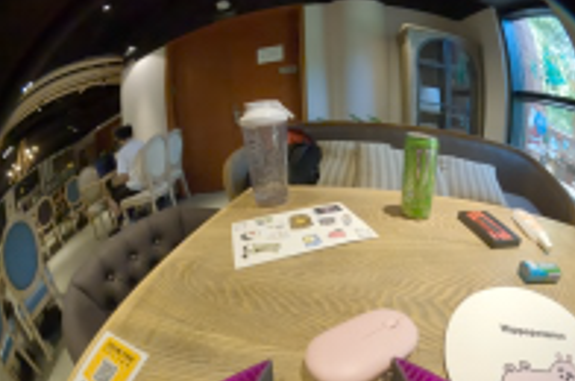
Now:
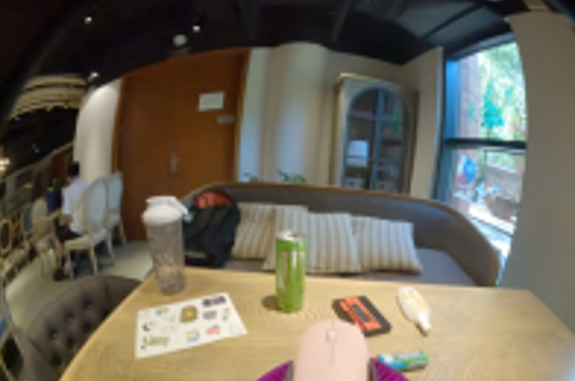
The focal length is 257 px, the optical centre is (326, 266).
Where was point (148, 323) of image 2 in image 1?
[247, 233]
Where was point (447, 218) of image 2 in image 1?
[526, 165]
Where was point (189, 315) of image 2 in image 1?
[300, 222]
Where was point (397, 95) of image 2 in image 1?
[461, 47]
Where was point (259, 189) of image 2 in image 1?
[339, 126]
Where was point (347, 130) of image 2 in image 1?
[418, 76]
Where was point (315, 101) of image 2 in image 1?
[379, 49]
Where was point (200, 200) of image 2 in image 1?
hidden
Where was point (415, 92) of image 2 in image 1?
[478, 45]
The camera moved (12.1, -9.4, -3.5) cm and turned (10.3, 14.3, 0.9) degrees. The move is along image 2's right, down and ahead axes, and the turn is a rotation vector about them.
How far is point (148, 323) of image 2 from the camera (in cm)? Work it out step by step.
Same point in image 1: (247, 233)
Lens distortion: too large to triangulate
Depth ≈ 40.8 cm
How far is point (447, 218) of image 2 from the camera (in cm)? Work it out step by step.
Same point in image 1: (526, 165)
Lens distortion: too large to triangulate
Depth ≈ 148.9 cm
